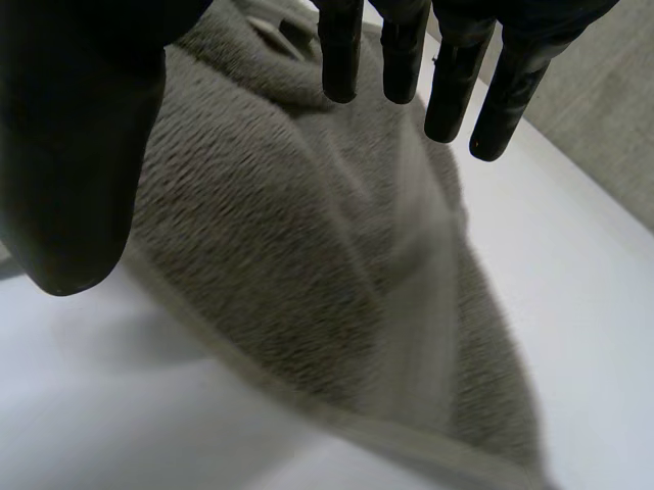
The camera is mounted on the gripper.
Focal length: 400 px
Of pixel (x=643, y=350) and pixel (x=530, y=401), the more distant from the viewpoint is pixel (x=643, y=350).
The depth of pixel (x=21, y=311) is 0.130 m.
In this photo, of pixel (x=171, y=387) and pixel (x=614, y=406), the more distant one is pixel (x=614, y=406).
